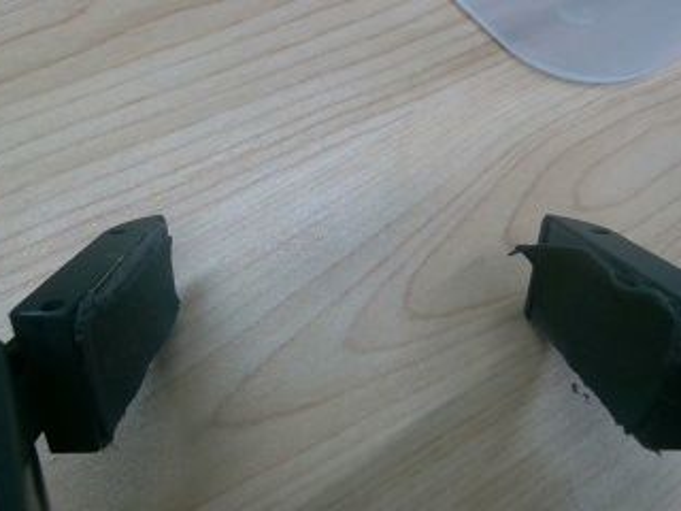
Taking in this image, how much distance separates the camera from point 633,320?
72 mm

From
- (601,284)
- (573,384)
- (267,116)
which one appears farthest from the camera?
(267,116)

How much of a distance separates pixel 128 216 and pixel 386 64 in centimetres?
8.3

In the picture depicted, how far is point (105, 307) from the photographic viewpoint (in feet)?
0.216

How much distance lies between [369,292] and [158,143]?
68mm

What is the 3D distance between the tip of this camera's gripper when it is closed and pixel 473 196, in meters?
0.034

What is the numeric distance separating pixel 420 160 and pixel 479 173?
0.62 inches

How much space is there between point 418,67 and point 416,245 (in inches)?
2.28

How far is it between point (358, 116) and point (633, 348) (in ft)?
0.281

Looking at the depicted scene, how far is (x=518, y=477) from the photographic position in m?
0.092

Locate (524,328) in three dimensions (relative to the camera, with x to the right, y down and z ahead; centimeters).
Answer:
(4.1, 1.6, 10.5)

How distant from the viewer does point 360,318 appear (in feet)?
0.340

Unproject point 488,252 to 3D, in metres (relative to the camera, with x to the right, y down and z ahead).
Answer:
(0.035, -0.001, 0.112)

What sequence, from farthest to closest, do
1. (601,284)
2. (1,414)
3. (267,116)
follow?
(267,116)
(601,284)
(1,414)

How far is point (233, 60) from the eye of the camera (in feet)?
0.437

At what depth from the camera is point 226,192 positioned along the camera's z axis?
0.379ft

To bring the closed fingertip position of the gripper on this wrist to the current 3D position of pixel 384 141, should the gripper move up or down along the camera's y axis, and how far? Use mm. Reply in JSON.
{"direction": "up", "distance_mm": 32}

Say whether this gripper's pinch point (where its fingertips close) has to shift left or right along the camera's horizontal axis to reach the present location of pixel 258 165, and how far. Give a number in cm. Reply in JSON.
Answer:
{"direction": "left", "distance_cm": 2.6}

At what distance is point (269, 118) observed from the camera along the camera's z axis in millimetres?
126

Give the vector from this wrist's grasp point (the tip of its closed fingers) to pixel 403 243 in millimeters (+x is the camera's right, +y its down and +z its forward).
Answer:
(10, -5, 0)

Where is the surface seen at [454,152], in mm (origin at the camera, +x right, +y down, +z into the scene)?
(30, -27, 124)

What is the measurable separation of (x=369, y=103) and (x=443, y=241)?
0.046 m

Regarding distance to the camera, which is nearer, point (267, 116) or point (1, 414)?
point (1, 414)

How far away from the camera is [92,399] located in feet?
0.208

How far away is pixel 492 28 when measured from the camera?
142 mm

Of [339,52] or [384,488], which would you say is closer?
[384,488]

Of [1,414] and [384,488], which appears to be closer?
[1,414]
